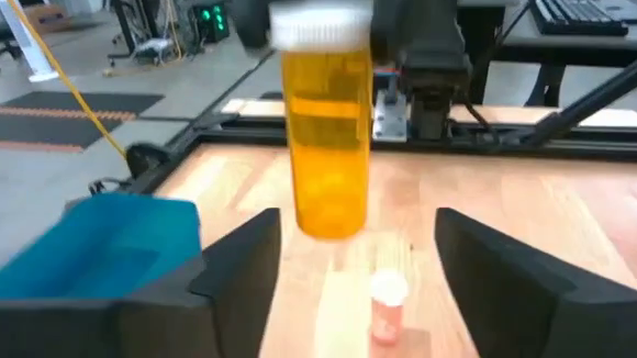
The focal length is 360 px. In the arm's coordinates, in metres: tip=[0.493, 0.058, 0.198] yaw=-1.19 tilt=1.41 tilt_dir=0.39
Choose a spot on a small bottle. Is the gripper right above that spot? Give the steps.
Small bottle: pixel (319, 24)
Spot straight below the gripper: (360, 225)
Gap right in the image ≈ -0.009 m
Gap up in the image ≈ -0.008 m, ignoring height (the point only appears above the landing spot because of the viewpoint)
Image right, in the arm's axes = (cos(yaw), sin(yaw)) = (cos(-1.19), sin(-1.19)) = (0.372, -0.928)
Image up, in the arm's axes = (-sin(yaw), cos(yaw)) = (0.928, 0.372)
Move = gap right × image right + gap up × image up = -0.009 × (0.372, -0.928) + (-0.008) × (0.928, 0.372) = (-0.011, 0.005) m
New position = tip + move = (0.493, 0.058) + (-0.011, 0.005) = (0.482, 0.063) m
Distance to move = √((-0.011)² + 0.005²) = 0.012 m
Lined up (within 0.02 m)? 0.012 < 0.02, so yes
